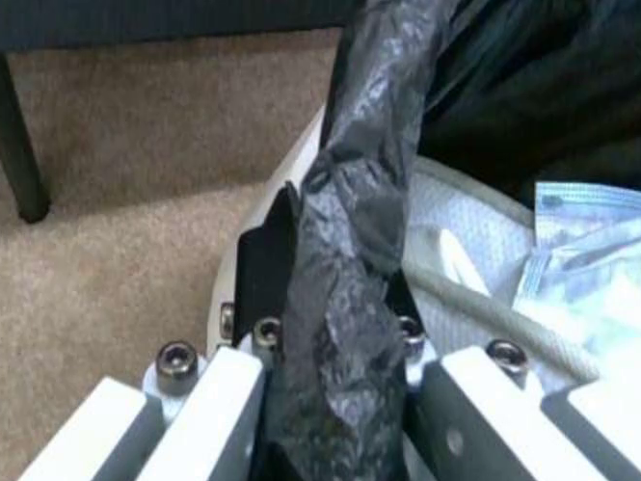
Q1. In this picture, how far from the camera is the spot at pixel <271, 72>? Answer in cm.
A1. 51 cm

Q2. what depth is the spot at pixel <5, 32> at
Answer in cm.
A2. 21 cm

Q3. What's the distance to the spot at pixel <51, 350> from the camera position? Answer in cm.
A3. 36 cm

